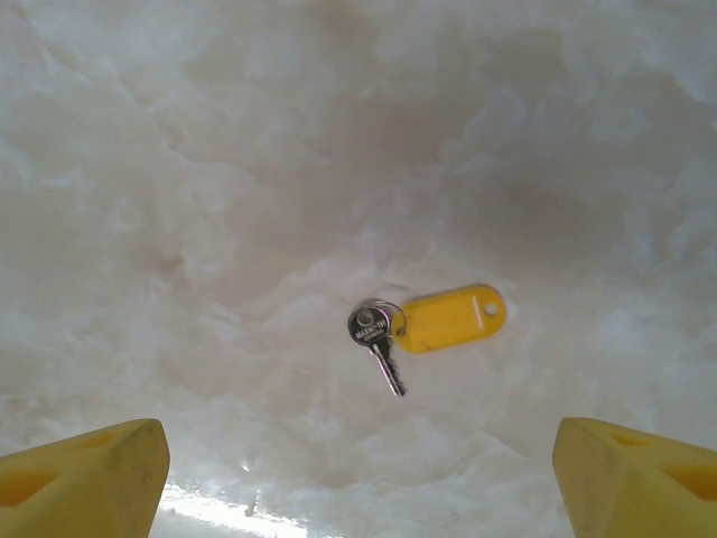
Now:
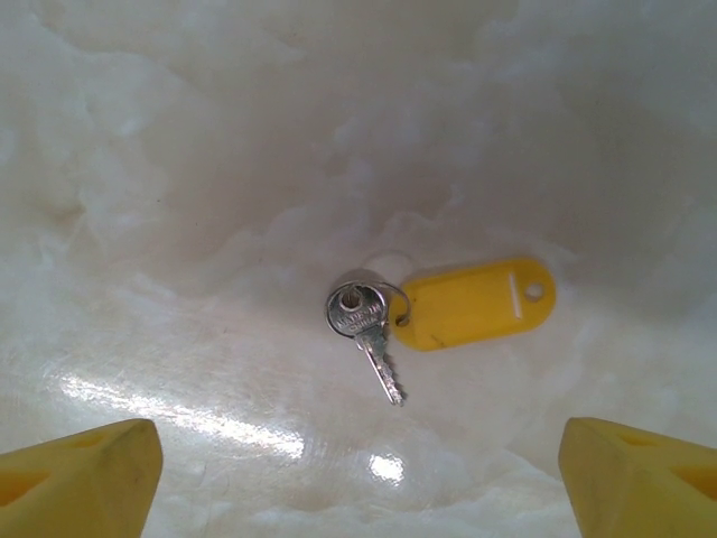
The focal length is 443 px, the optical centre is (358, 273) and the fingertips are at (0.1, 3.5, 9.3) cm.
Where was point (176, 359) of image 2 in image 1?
[239, 367]
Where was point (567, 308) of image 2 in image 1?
[514, 321]
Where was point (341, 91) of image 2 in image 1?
[356, 183]
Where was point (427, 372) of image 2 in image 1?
[420, 370]
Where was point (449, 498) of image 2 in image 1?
[442, 473]
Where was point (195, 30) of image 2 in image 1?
[264, 147]
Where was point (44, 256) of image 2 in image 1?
[151, 293]
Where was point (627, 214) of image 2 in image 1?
[548, 257]
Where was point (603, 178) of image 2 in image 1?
[528, 233]
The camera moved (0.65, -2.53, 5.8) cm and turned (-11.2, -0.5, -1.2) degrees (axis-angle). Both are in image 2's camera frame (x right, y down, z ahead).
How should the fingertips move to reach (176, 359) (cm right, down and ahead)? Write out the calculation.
Match in image 1: (239, 367)
Lens distortion: small
Corrected for the turn = (239, 367) rotated by (11.2, 0.5, 1.2) degrees = (245, 277)
Shift in y = 277 − 359 = -82 px
Pixels from centre = 277 − 273 = 4 px
Depth = (focal length × move down − pixels from centre × move ahead) / shift = (443 × (-2.53) − 4 × 5.8) / (-82) = (-1120.79 − 23.2) / (-82) = -1143.99 / (-82) = 14.0 cm
Right of the camera = (x − centre x) × depth / focal length = (176 − 358) × 14.0 / 443 = -5.8 cm
Down from the camera = (y − centre y) × depth / focal length = (359 − 273) × 14.0 / 443 = 2.7 cm
Offset = (right, down, depth) − fingertips = (-5.8, 2.7, 14.0) − (0.1, 3.5, 9.3) = (-5.9, -0.8, 4.7) cm
Is that point where the fingertips would close? no
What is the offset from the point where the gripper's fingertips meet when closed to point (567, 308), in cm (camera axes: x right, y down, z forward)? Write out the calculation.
Match in image 1: (514, 321)
Lens distortion: small
Corrected for the turn = (514, 321) rotated by (11.2, 0.5, 1.2) degrees = (518, 237)
Shift in y = 237 − 308 = -71 px
Pixels from centre = 237 − 273 = -36 px
Depth = (focal length × move down − pixels from centre × move ahead) / shift = (443 × (-2.53) − (-36) × 5.8) / (-71) = (-1120.79 − (-208.8)) / (-71) = -911.99 / (-71) = 12.8 cm
Right of the camera = (x − centre x) × depth / focal length = (567 − 358) × 12.8 / 443 = 6.0 cm
Down from the camera = (y − centre y) × depth / focal length = (308 − 273) × 12.8 / 443 = 1.0 cm
Offset = (right, down, depth) − fingertips = (6.0, 1.0, 12.8) − (0.1, 3.5, 9.3) = (5.9, -2.5, 3.5) cm
Is that point where the fingertips would close? no
